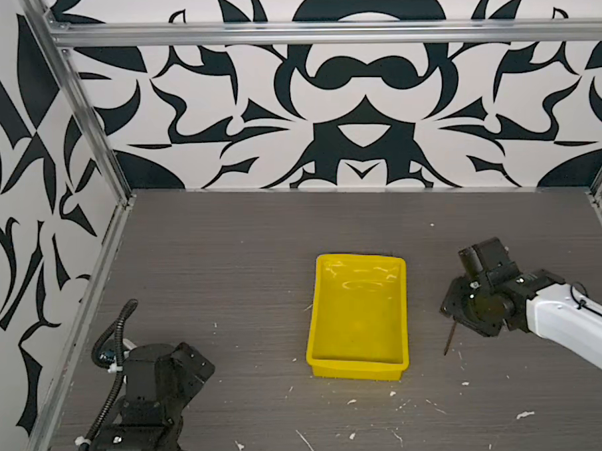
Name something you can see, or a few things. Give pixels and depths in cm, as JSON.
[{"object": "yellow plastic bin", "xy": [357, 330], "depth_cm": 99.2}]
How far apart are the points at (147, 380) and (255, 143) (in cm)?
69.4
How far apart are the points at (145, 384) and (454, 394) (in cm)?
54.3
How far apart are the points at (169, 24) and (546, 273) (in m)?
0.806
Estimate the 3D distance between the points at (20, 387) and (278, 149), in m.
0.704
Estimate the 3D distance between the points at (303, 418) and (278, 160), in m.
0.610
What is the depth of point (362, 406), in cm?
89.9
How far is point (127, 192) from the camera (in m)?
1.269
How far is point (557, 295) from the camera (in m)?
0.624
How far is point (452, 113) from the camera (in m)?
1.125
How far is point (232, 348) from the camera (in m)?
0.974
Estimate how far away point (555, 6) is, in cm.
93.9
